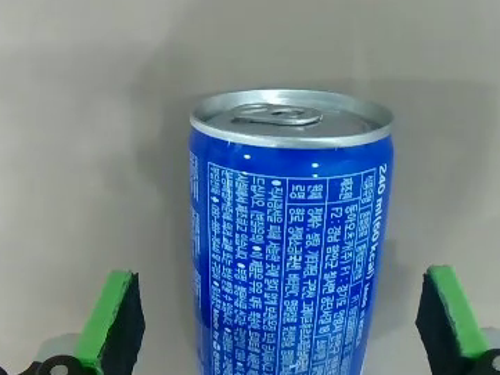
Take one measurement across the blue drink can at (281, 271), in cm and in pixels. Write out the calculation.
Physical size ≈ 4.7 cm
Opposite edges: (194, 271), (378, 271)
Apparent size = 378 - 194 = 184 px
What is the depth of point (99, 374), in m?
0.09
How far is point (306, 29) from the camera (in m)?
0.14
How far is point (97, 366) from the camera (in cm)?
9.5
